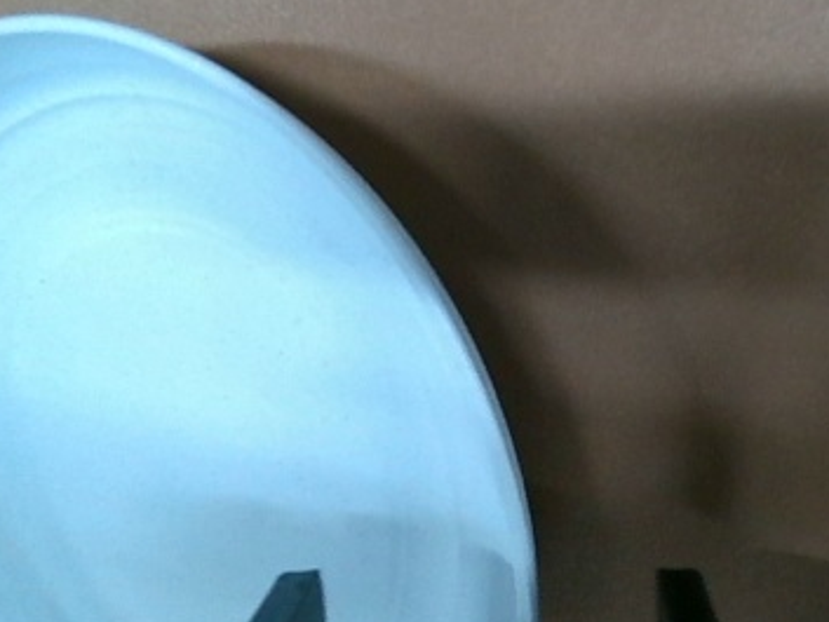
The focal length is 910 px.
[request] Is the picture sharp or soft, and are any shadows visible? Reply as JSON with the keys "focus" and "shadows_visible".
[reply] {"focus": "soft", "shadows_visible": true}
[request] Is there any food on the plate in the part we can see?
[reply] No, the visible part of the plate has no food on it.
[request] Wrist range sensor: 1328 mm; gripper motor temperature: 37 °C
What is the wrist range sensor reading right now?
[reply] 1328 mm
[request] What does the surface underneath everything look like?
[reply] A plain brown surface
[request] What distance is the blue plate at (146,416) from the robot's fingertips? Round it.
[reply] Roughly 9 cm.
